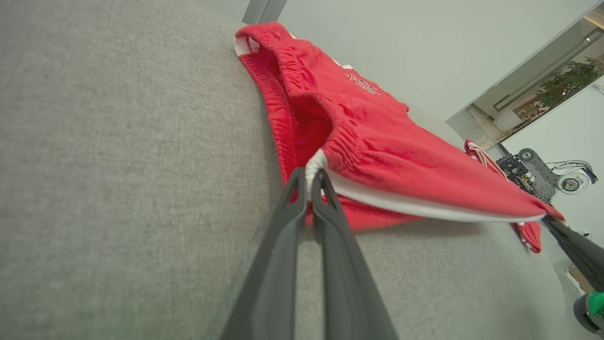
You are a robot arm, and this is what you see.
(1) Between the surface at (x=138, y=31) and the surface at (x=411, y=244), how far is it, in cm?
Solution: I get 25.9 cm.
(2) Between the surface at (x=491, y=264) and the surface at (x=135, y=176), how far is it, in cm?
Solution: I get 34.3 cm.
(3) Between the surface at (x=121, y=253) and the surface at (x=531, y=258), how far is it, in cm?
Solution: I get 54.0 cm.
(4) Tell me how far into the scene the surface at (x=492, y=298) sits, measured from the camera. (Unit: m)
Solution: Estimated at 0.215 m.
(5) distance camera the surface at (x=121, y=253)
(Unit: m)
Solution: It's about 0.085 m away.
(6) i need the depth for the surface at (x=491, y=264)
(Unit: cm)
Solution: It's roughly 25.1 cm from the lens.
